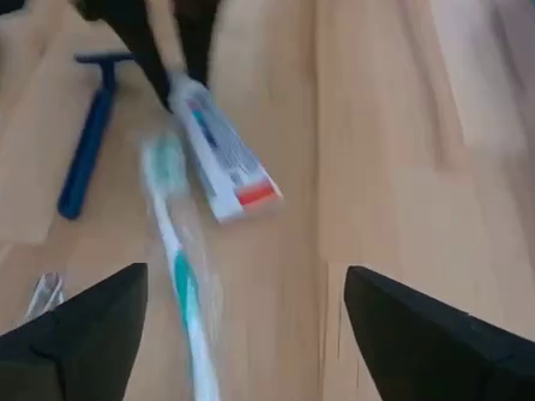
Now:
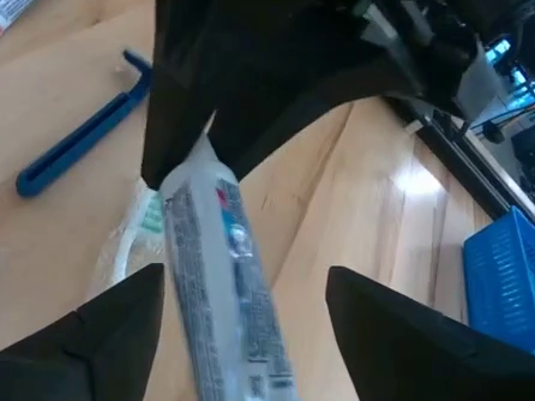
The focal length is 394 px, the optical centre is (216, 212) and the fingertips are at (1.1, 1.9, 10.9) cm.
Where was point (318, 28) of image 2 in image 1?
out of view
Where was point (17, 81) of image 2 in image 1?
[18, 140]
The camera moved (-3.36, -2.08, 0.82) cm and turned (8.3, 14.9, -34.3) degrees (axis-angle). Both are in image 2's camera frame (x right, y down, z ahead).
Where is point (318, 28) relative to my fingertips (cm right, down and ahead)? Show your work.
Match in image 1: out of view, so can't triangulate
Estimated depth ≈ 12.3 cm
Right of the camera = (x - centre x) × depth / focal length = (318 - 216) × 12.3 / 394 = 3.2 cm
Down from the camera = (y - centre y) × depth / focal length = (28 - 212) × 12.3 / 394 = -5.7 cm
From the fingertips = (right, down, depth) - fingertips = (3.2, -5.7, 12.3) - (1.1, 1.9, 10.9) = (2.1, -7.6, 1.4) cm
Between the fingers? no
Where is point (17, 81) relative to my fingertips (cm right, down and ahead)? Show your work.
Match in image 1: (18, 140)
Lens distortion: small
With the camera's turn undone = (18, 140) rotated by (-8.3, -14.9, 34.3) degrees = (-41, 46)
Disparity in x = -41 - 17 = -58 px
Pixels from centre = -41 - 216 = -257 px
Depth = (focal length × move right - pixels from centre × move ahead) / disparity = (394 × (-3.36) - (-257) × 0.82) / (-58) = (-1323.84 - (-210.74)) / (-58) = -1113.1 / (-58) = 19.2 cm
Right of the camera ≈ -9.9 cm
Down from the camera ≈ -6.4 cm
From the fingertips = (right, down, depth) - fingertips = (-9.9, -6.4, 19.2) - (1.1, 1.9, 10.9) = (-11.0, -8.3, 8.3) cm
Between the fingers? no
